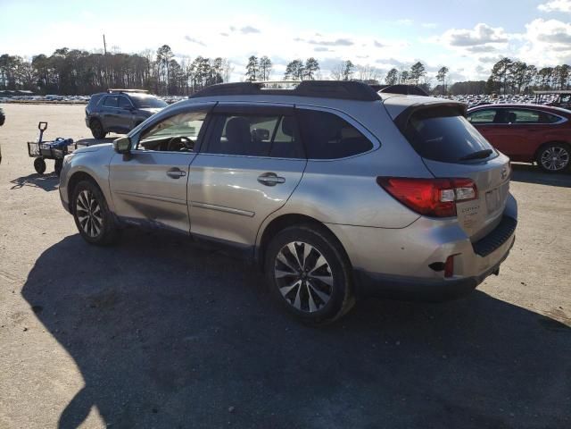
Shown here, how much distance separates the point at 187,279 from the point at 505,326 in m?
2.85

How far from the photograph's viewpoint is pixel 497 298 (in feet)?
13.6

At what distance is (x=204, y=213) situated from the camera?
4.09m

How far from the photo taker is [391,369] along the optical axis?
309cm

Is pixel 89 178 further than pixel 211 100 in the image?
Yes

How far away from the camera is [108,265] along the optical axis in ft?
15.7

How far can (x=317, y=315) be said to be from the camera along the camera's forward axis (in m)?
3.51

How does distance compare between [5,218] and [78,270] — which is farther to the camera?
[5,218]

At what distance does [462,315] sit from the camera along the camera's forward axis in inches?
151

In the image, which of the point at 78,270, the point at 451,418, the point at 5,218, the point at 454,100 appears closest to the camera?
the point at 451,418

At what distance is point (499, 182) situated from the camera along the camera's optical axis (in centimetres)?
354

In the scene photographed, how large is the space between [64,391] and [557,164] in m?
11.4

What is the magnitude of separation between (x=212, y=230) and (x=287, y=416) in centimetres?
191

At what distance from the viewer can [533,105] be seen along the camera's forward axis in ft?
37.0

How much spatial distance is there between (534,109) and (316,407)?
10.9 m

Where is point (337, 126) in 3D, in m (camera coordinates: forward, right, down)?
(3.43, 0.39, -0.66)

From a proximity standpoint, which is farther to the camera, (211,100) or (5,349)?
(211,100)

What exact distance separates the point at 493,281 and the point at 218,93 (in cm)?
323

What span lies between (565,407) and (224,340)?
7.32 feet

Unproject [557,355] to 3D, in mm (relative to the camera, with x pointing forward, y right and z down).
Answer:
(3246, 1928, 997)

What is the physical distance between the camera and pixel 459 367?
10.2 feet

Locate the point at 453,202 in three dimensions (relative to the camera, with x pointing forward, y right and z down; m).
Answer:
(2.97, 1.09, -0.08)

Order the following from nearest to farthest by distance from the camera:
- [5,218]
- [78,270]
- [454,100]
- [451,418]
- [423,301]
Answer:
[451,418], [423,301], [454,100], [78,270], [5,218]
